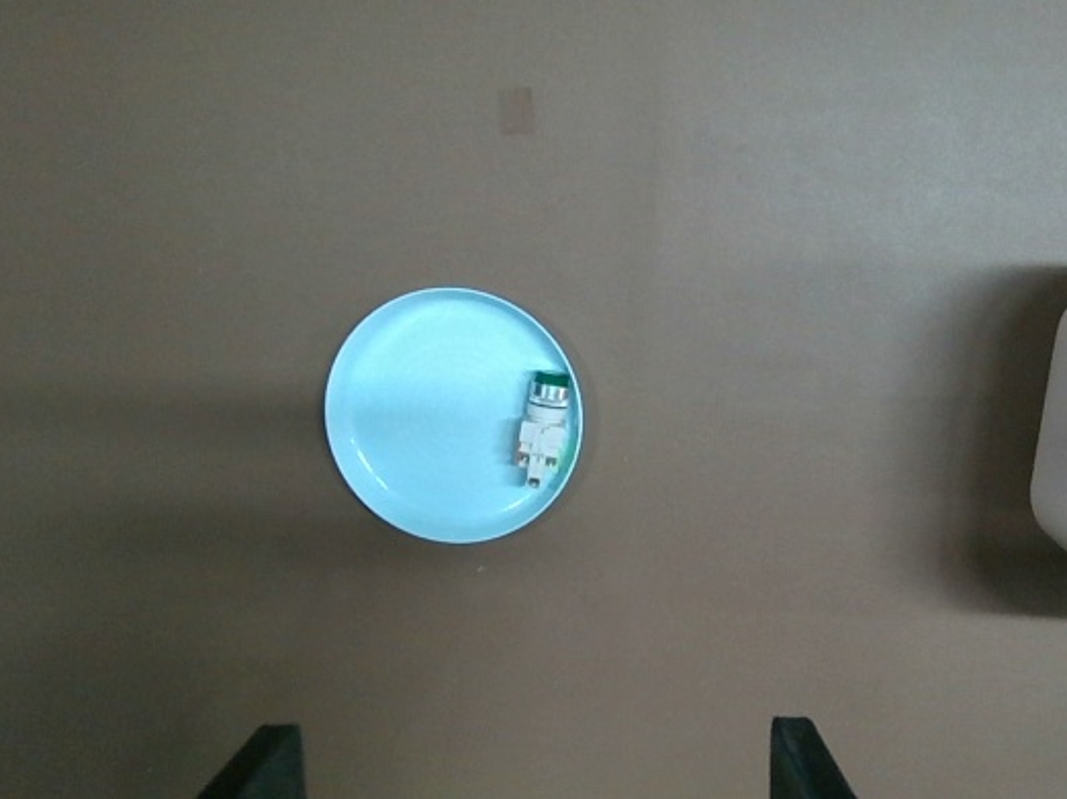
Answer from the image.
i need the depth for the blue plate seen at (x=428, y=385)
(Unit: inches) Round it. 23 inches
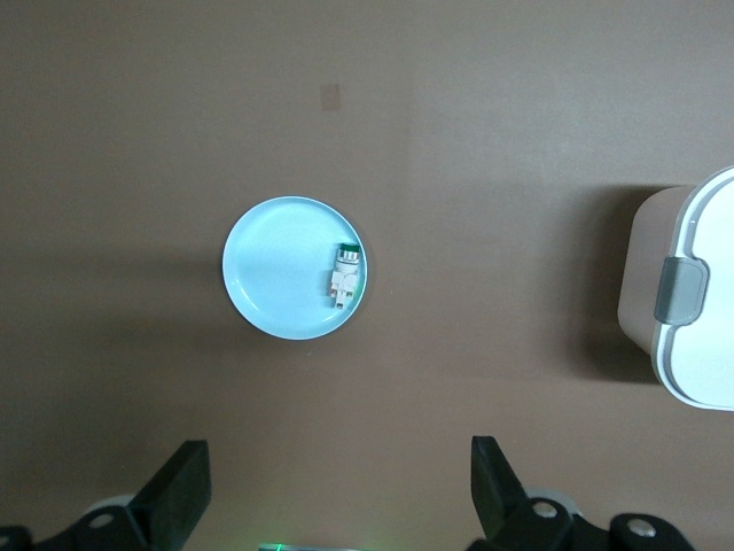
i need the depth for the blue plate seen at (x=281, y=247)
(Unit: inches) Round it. 23 inches
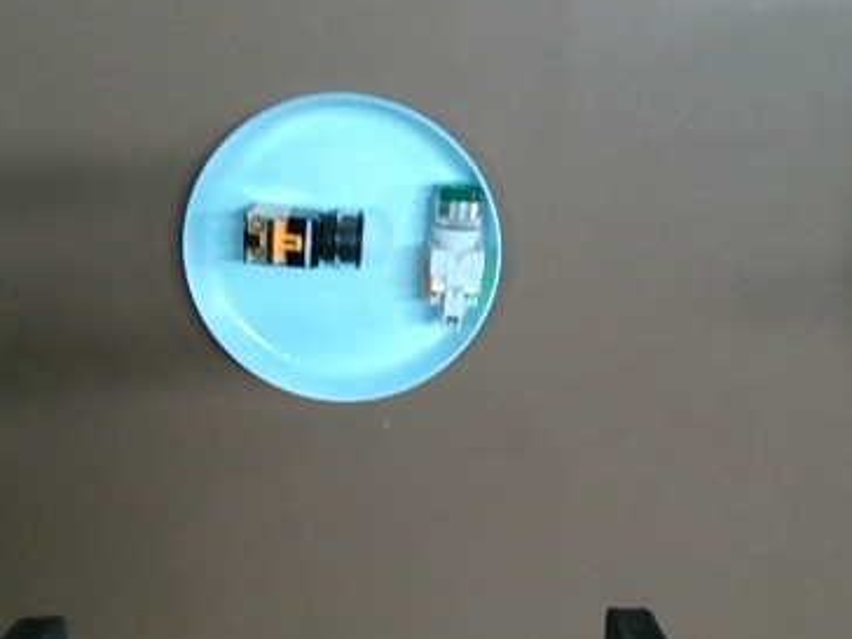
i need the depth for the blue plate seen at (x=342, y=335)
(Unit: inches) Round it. 22 inches
